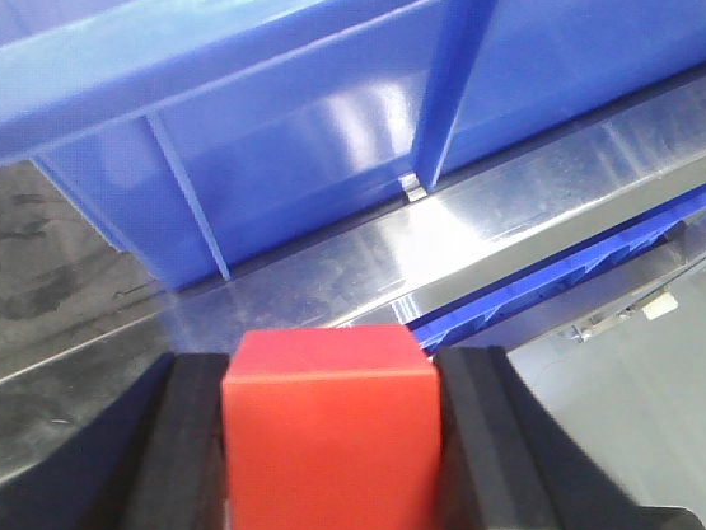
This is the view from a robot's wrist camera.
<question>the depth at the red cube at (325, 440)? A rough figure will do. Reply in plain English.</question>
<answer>Close to 98mm.</answer>
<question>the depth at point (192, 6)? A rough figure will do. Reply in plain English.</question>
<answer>Close to 133mm.</answer>
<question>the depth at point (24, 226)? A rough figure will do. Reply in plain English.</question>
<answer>Close to 288mm.</answer>
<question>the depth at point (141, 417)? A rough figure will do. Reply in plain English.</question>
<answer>Close to 90mm.</answer>
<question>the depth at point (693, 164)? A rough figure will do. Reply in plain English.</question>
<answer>Close to 294mm.</answer>
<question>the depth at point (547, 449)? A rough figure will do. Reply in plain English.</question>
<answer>Close to 88mm.</answer>
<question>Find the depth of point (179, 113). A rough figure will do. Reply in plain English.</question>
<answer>It's about 166mm away.</answer>
